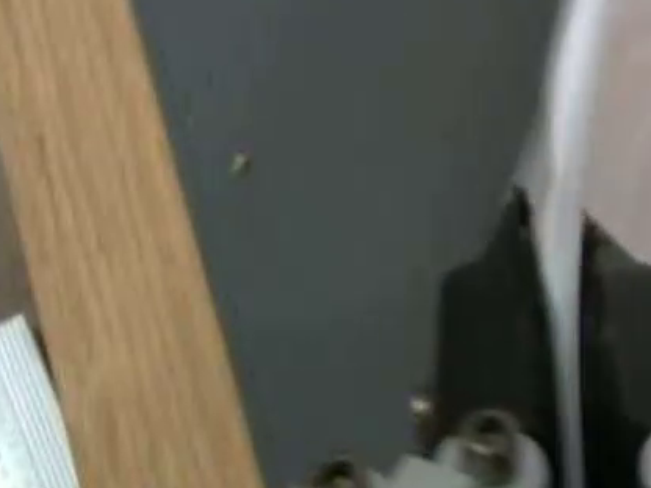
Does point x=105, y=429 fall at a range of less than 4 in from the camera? No
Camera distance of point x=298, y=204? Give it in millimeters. 202 mm
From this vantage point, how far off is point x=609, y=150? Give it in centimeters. 17.4 cm
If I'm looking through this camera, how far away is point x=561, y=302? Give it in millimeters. 111 mm
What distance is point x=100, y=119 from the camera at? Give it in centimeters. 19.9 cm
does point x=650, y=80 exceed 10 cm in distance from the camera Yes
